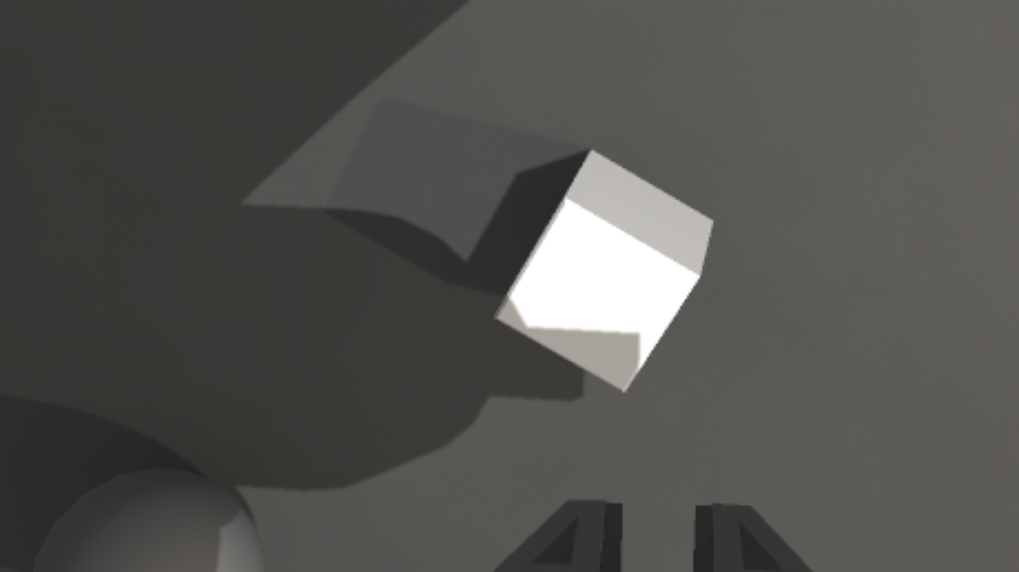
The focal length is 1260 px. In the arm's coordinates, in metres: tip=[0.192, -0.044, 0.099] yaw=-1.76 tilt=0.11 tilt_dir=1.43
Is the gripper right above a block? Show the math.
Block: at (608, 271)
Going straight down, the gripper lands at: (739, 159)
Offset right in the image ≈ -0.020 m
Offset up in the image ≈ -0.013 m
Image right, in the arm's axes = (cos(yaw), sin(yaw)) = (cos(-1.76), sin(-1.76)) = (-0.188, -0.982)
Image up, in the arm's axes = (-sin(yaw), cos(yaw)) = (0.982, -0.188)
Move = offset right · image right + offset up · image up = -0.020 · (-0.188, -0.982) + (-0.013) · (0.982, -0.188) = (-0.009, 0.022) m
New position = tip + move = (0.192, -0.044) + (-0.009, 0.022) = (0.183, -0.022) m
Length of the move = √((-0.009)² + 0.022²) = 0.024 m
Lined up (within 0.02 m)? 0.024 ≥ 0.02, so no
